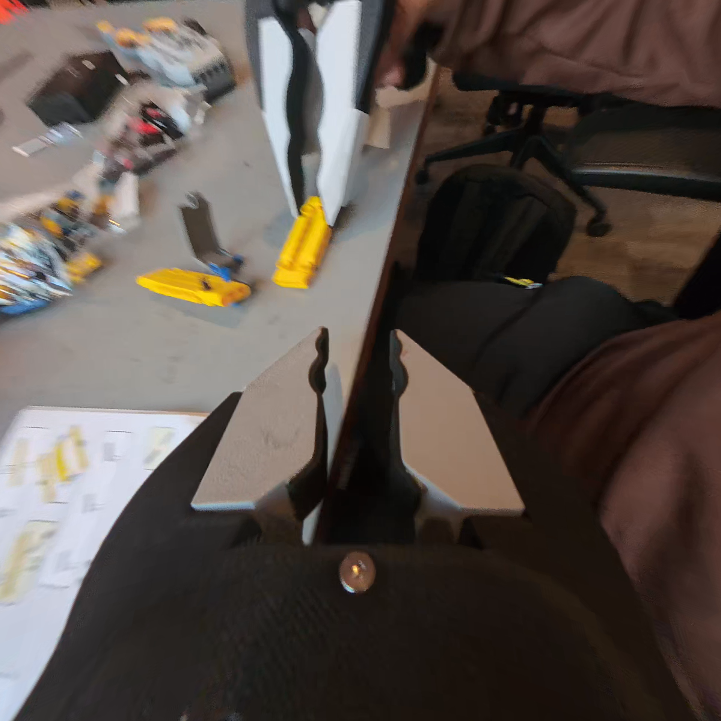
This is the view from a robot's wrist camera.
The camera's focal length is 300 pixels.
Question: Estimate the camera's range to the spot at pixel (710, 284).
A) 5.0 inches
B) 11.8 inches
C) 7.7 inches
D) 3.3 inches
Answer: B) 11.8 inches

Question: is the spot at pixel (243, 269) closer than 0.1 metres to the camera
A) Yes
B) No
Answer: B) No

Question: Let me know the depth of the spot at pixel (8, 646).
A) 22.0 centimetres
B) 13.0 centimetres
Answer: B) 13.0 centimetres

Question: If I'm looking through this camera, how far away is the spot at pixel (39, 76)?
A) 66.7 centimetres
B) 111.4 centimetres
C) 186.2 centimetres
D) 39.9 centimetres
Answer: D) 39.9 centimetres

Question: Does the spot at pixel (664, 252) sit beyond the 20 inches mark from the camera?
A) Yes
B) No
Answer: A) Yes

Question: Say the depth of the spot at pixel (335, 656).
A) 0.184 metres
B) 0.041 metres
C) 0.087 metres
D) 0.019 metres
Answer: B) 0.041 metres

